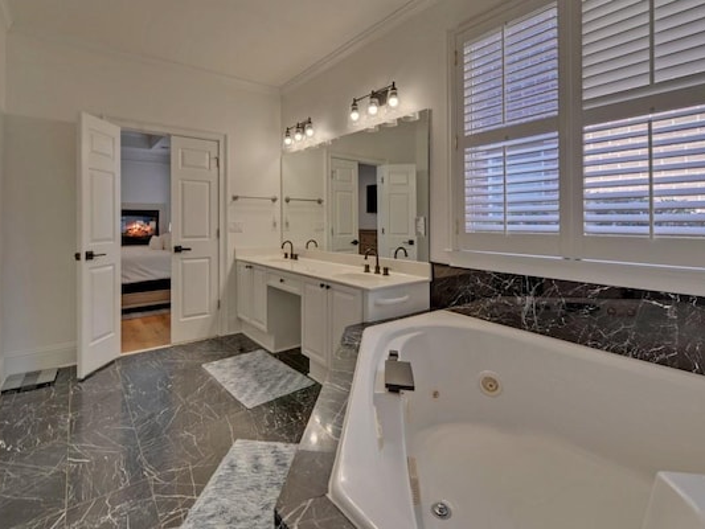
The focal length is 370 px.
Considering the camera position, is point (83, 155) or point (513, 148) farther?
point (83, 155)

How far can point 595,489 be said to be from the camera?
1417 millimetres

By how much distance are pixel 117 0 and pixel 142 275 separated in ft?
10.5

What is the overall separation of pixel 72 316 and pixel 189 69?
2445 millimetres

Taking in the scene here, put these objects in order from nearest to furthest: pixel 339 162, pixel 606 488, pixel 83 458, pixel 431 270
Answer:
1. pixel 606 488
2. pixel 83 458
3. pixel 431 270
4. pixel 339 162

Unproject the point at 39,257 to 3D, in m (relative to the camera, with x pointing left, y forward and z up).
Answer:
(2.46, 2.79, 0.06)

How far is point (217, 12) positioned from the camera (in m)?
2.58

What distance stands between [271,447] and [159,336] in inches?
94.8

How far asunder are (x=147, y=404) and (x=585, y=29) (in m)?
3.18

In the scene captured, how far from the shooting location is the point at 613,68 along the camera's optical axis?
1.74 meters

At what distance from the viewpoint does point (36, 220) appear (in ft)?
9.07

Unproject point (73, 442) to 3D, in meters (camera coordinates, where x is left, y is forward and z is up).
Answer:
(1.49, 1.91, -0.95)

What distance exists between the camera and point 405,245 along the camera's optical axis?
2.75 meters

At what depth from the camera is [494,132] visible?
86.5 inches

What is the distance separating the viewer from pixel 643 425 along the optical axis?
4.84ft

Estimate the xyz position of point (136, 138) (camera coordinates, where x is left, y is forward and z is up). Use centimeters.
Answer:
(356, 594, 208)

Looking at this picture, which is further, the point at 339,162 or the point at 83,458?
the point at 339,162

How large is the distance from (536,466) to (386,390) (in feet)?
2.42

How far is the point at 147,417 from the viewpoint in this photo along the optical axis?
7.12 feet

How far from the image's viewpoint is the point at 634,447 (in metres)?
1.48

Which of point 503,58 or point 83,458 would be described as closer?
point 83,458

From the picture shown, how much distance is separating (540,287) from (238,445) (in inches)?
70.1

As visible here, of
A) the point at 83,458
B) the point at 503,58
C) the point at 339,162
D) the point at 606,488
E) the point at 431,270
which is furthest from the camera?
the point at 339,162
